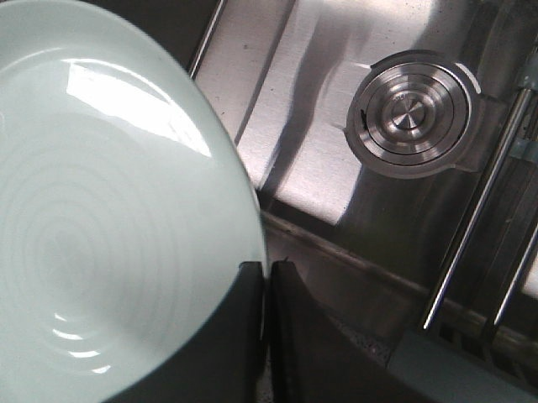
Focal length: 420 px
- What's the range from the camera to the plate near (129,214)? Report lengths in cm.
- 14.9 centimeters
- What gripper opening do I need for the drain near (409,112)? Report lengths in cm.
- 11.3 centimeters
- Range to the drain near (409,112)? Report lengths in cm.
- 41.7 centimeters
